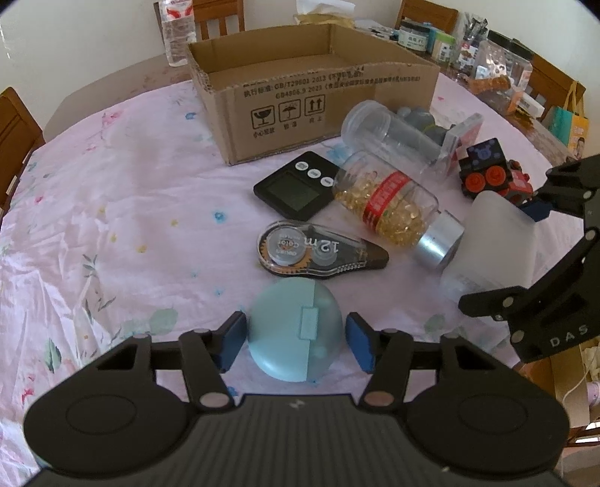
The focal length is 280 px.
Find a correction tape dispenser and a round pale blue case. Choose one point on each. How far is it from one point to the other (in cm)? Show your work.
Correction tape dispenser: at (319, 251), depth ≈ 18.0 cm
Round pale blue case: at (296, 330), depth ≈ 13.6 cm
Difference across the image ≈ 4.2 cm
Depth difference = 18.0 − 13.6 = 4.4 cm
Straight-line distance = √(difference across the image² + depth difference²) = √(4.2² + 4.4²) = 6.1 cm
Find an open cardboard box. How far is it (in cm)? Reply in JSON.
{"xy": [315, 86], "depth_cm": 20.3}
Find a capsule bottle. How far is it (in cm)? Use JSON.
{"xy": [394, 210], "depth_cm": 16.7}
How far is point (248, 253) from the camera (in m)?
0.189
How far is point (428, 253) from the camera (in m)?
0.161
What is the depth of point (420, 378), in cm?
14.0
